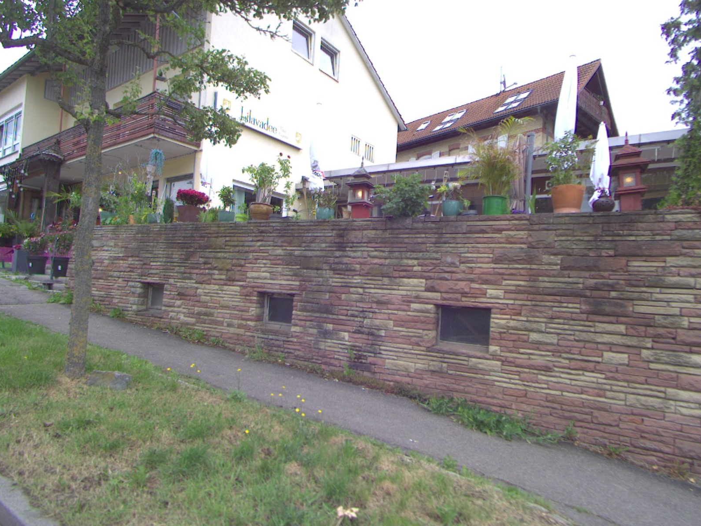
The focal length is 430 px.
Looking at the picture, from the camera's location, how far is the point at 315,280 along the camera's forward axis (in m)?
6.58

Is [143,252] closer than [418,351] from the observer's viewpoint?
No

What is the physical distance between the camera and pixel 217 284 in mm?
7570

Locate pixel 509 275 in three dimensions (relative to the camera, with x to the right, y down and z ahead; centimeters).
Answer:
(193, 15, 517)

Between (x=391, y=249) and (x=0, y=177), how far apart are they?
2073 centimetres

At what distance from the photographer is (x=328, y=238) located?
258 inches

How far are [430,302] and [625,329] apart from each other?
220 cm

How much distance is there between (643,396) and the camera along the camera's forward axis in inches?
172

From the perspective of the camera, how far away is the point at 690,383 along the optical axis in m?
4.16

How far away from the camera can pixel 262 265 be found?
7.14 metres

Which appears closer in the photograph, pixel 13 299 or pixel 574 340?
pixel 574 340

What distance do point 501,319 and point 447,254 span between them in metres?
1.05

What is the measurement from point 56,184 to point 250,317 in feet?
39.6

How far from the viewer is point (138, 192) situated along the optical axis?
29.8 ft

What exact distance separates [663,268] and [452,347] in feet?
8.17

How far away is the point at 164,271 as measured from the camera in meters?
8.33

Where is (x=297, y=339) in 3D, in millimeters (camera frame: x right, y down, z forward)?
(-799, 1112, 6571)

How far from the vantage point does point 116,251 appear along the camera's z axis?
9.13 meters

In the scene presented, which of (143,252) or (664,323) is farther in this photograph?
(143,252)

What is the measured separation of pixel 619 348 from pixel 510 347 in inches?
44.5

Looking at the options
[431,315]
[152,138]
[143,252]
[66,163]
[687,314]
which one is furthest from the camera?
[66,163]

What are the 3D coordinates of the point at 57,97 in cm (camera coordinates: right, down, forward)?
(-287, -156, 439)

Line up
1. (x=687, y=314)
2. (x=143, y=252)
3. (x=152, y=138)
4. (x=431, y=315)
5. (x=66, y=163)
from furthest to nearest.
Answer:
1. (x=66, y=163)
2. (x=152, y=138)
3. (x=143, y=252)
4. (x=431, y=315)
5. (x=687, y=314)
